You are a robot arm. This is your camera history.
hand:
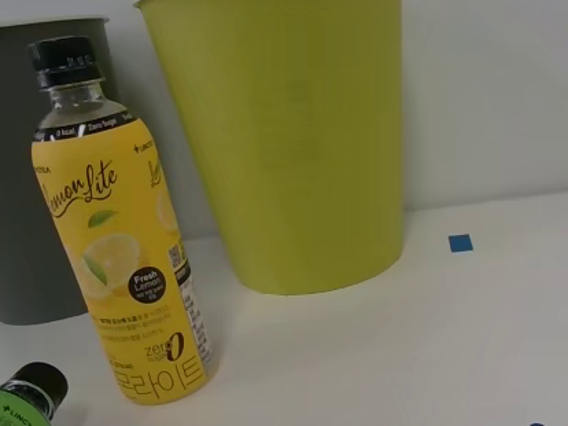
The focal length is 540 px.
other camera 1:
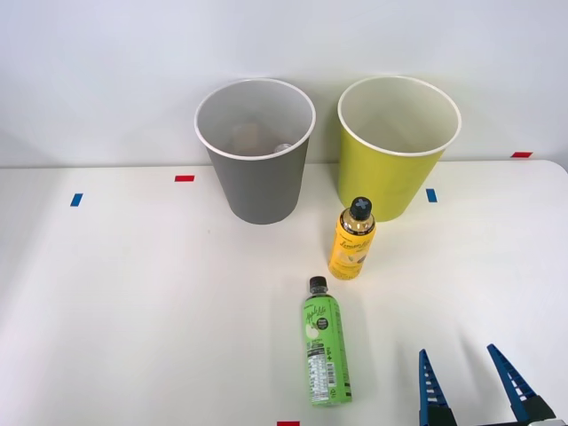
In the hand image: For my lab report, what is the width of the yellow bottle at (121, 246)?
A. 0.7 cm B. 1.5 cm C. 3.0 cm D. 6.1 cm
D
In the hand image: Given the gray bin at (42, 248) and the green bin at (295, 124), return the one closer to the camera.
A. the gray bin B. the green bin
B
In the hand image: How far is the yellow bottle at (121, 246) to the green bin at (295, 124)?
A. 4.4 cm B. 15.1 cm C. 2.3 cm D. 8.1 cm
B
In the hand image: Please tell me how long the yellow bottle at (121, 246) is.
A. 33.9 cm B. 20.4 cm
B
